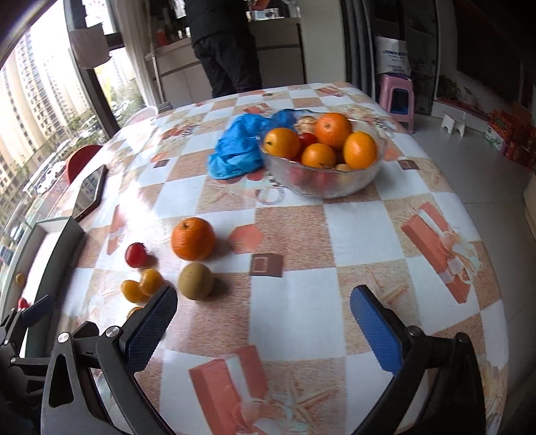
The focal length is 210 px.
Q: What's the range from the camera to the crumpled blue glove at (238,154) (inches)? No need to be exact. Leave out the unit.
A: 9
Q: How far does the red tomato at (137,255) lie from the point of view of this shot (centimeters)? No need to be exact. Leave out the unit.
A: 16
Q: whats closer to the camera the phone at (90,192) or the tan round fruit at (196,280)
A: tan round fruit
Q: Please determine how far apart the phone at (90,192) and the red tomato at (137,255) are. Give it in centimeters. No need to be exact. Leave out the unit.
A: 25
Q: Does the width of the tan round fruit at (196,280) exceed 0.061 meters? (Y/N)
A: N
